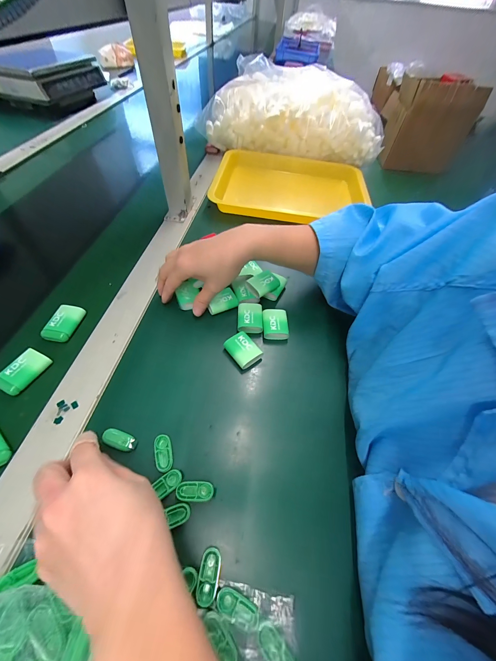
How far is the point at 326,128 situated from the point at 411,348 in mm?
606

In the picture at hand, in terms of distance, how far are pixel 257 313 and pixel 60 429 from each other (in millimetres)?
261

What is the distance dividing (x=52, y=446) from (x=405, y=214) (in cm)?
46.4

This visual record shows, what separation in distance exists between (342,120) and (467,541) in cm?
73.6

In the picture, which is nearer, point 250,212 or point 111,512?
point 111,512

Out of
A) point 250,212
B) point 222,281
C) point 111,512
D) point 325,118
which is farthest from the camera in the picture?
point 325,118

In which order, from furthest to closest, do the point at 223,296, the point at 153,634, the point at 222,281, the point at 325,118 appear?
1. the point at 325,118
2. the point at 223,296
3. the point at 222,281
4. the point at 153,634

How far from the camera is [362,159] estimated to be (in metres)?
0.629

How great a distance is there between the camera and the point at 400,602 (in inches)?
6.59

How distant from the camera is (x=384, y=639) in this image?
0.164 m

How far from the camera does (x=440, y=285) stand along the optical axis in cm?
22.8

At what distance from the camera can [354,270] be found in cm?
30.6

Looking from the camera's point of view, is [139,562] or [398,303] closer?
[139,562]

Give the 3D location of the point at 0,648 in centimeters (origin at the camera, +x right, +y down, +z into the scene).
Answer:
(-15.8, 20.4, 16.2)

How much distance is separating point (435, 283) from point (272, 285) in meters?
0.195

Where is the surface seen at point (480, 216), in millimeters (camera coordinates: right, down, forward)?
(196, -96, 213)

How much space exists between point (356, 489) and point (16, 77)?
120.4cm

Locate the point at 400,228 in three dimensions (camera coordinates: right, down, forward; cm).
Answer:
(17.2, -11.5, 28.4)

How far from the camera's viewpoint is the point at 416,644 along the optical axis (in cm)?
15.3

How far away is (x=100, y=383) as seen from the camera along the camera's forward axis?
29.8cm

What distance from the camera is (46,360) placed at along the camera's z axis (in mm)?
305

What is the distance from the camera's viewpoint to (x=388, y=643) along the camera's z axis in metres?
0.161

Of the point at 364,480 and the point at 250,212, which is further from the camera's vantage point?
the point at 250,212
